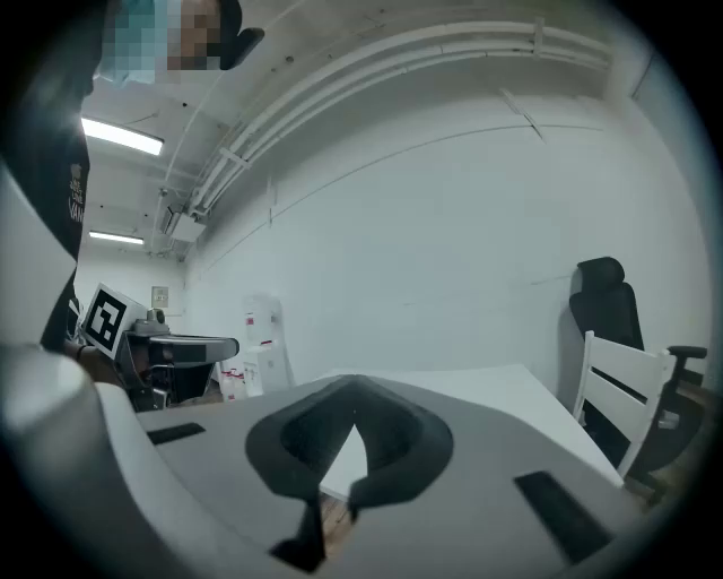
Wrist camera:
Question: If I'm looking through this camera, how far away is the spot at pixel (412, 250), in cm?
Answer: 96.8 cm

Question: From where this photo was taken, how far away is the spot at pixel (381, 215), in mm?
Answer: 1067 mm

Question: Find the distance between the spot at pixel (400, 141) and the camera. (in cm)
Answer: 102.4 cm

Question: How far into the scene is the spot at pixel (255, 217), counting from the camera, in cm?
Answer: 174.2 cm

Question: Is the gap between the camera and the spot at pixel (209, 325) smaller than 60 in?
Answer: nope

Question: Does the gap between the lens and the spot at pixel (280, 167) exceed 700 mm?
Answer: yep

